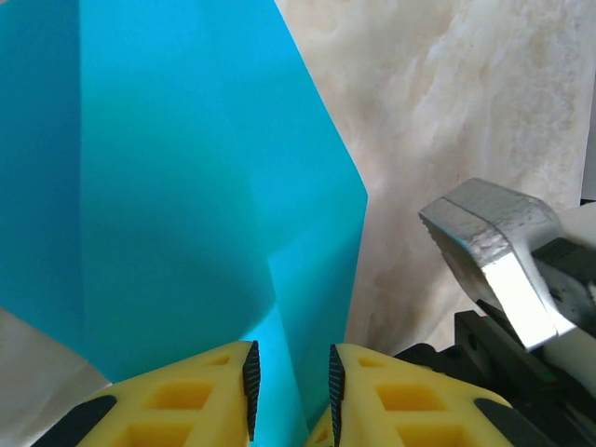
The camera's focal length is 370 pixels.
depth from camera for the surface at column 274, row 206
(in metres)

0.117

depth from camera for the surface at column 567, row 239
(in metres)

0.086

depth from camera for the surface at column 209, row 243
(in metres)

0.103

